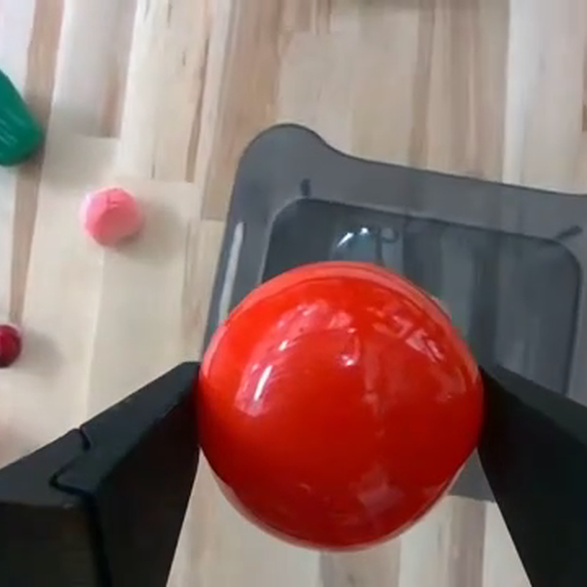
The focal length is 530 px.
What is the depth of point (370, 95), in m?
0.309
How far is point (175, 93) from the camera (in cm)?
31.1
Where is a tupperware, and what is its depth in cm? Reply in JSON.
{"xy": [459, 245], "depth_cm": 29.9}
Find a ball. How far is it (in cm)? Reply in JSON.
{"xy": [341, 405], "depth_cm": 8.7}
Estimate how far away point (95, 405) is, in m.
0.294
